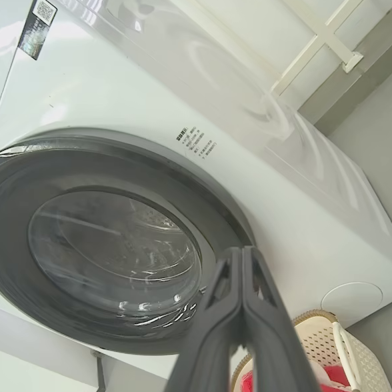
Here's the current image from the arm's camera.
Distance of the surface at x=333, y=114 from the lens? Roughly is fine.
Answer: Roughly 110 cm.
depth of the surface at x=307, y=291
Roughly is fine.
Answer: Close to 54 cm.
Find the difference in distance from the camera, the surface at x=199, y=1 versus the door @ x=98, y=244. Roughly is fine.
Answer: My estimate is 55 cm.
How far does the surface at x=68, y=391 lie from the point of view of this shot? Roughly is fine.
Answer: About 160 cm.
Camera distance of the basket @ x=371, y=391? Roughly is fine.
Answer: 40 cm.
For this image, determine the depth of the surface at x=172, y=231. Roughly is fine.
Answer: The camera is 55 cm from the surface at x=172, y=231.
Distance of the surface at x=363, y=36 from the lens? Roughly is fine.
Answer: About 116 cm.
